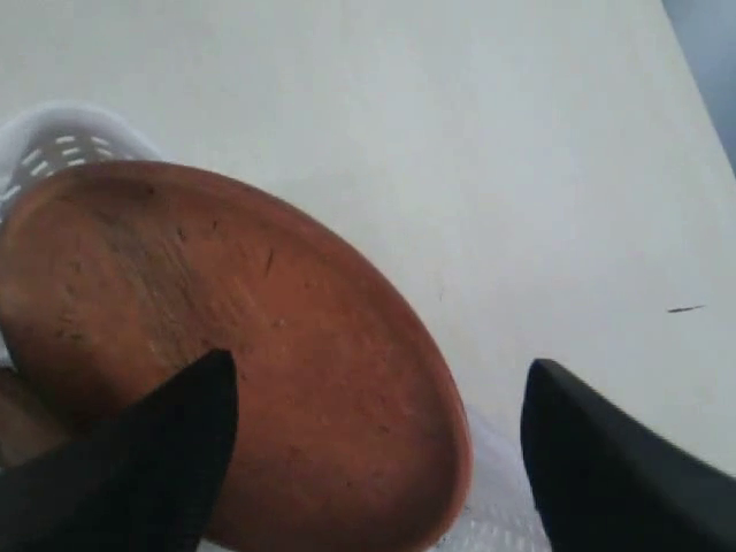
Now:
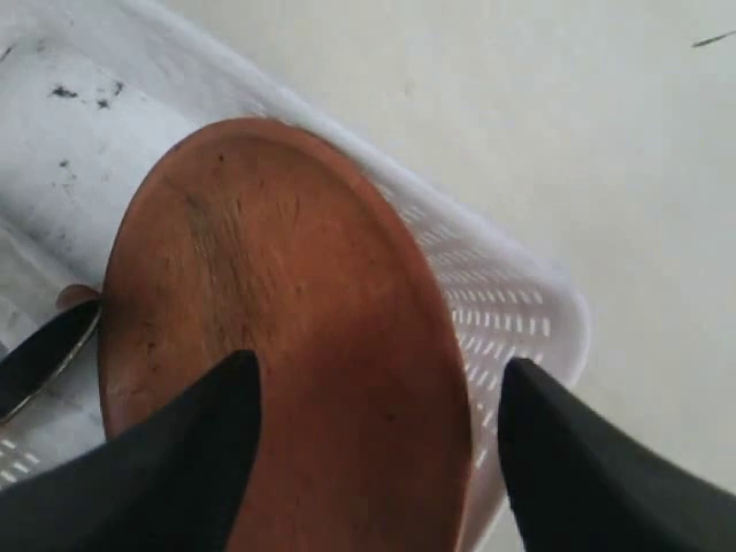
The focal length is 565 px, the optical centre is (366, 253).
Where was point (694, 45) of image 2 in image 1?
[669, 310]
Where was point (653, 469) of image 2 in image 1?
on the gripper
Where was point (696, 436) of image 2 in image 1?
out of view
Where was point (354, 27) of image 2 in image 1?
[408, 229]
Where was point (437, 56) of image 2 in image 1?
[470, 269]
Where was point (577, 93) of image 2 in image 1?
[575, 326]
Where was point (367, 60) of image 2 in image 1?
[413, 259]
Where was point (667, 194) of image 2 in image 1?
hidden
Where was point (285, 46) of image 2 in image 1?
[348, 232]
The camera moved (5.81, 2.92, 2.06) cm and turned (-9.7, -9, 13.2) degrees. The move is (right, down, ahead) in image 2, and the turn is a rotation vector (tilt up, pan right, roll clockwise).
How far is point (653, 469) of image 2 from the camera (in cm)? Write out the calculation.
In image 1: it moves with the camera, so can't triangulate
Estimated depth ≈ 7.6 cm
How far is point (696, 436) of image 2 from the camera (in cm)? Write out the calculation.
In image 1: out of view, so can't triangulate
Estimated depth ≈ 24.0 cm
